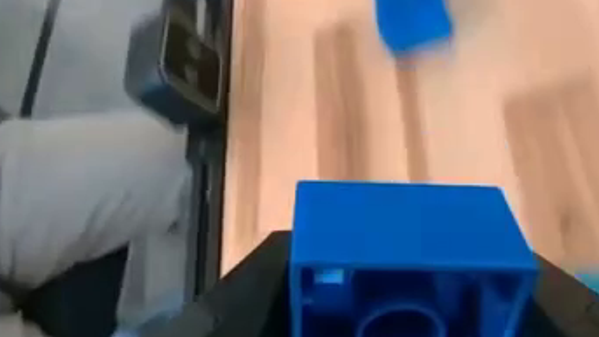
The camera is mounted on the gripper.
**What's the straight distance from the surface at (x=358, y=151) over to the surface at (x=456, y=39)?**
About 0.070 metres.

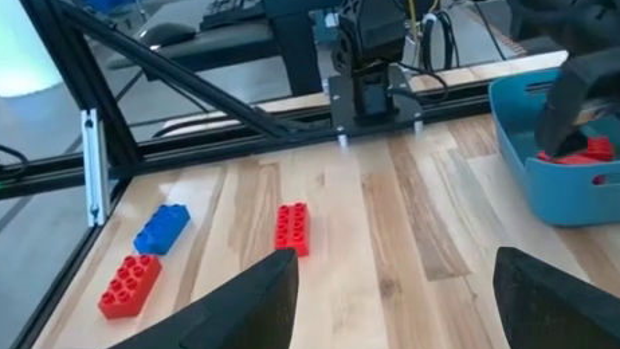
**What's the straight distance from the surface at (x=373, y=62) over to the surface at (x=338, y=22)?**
About 0.067 metres.

